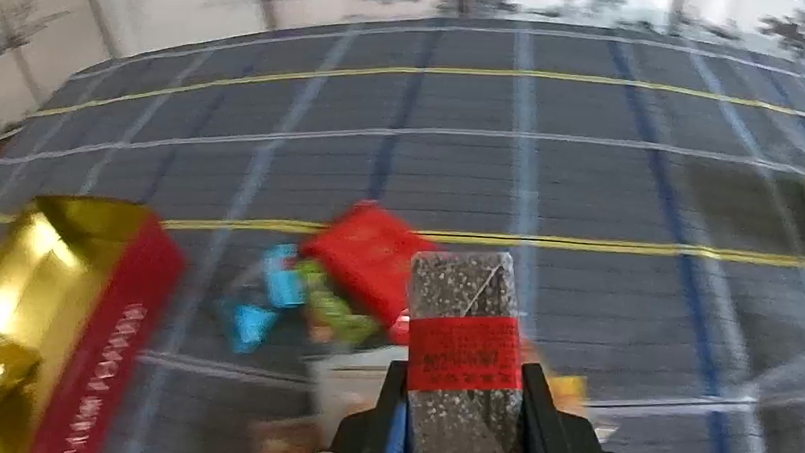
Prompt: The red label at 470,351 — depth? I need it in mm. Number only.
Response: 108

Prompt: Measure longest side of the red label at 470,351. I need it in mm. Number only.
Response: 25

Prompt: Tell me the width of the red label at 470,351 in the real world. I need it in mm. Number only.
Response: 18

